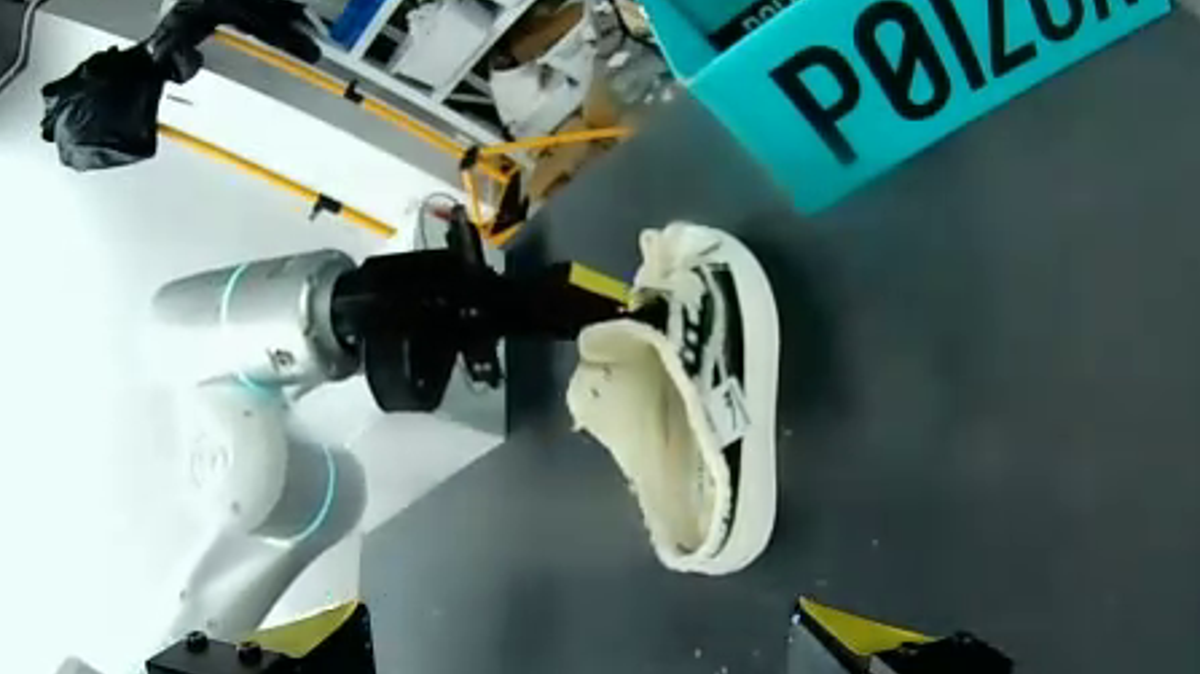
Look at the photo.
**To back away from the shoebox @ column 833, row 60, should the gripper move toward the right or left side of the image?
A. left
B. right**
A

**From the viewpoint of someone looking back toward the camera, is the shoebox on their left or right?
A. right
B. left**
B

